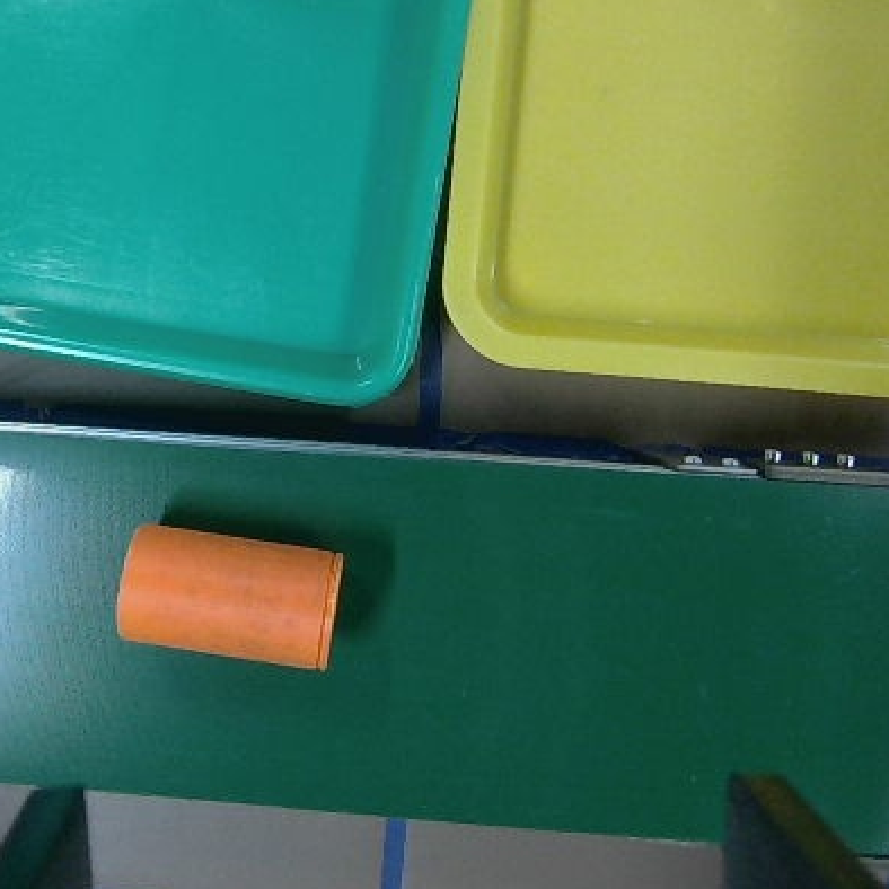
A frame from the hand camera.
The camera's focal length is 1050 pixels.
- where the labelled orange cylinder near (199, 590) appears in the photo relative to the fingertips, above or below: above
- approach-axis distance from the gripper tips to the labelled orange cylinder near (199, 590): 24 centimeters
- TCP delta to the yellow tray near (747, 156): 17 centimeters right, 14 centimeters up, 32 centimeters forward
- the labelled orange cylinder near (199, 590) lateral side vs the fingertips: left
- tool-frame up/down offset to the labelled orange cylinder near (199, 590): 3 centimeters down
